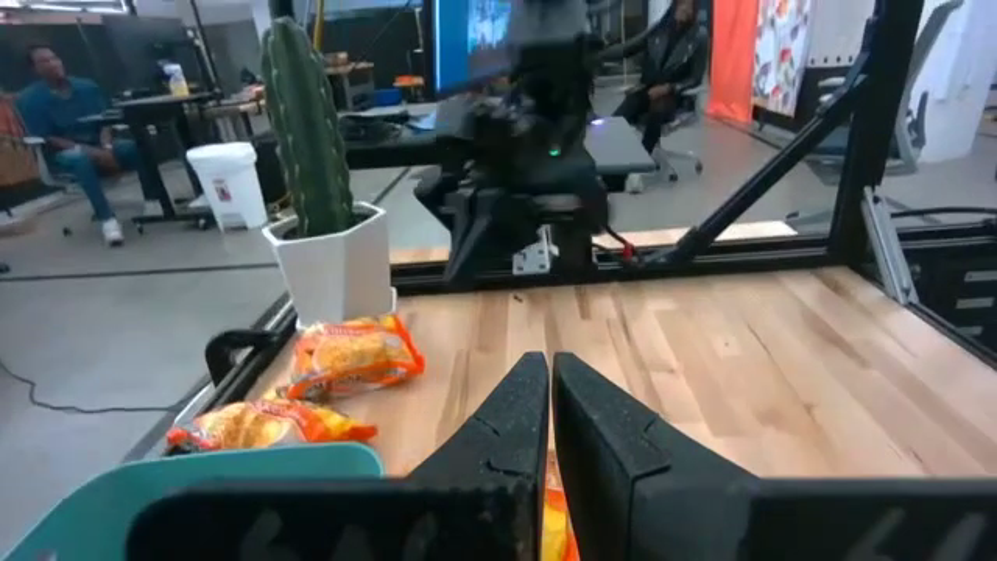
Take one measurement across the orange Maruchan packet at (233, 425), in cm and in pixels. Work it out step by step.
Actual size: about 15.3 cm
Edges: (169, 430), (348, 417)
Size in the image = sqrt((348 - 169)^2 + (430 - 417)^2) = 179 px
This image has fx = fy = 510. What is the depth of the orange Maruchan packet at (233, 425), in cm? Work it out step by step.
Depth = focal length * actual size / size in the image = 510 * 15.3 / 179 = 43.6 cm
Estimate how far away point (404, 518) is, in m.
0.04
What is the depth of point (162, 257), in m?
3.36
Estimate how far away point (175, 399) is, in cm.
195.4
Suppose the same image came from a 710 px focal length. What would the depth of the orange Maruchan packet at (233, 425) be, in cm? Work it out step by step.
Depth = focal length * actual size / size in the image = 710 * 15.3 / 179 = 60.7 cm
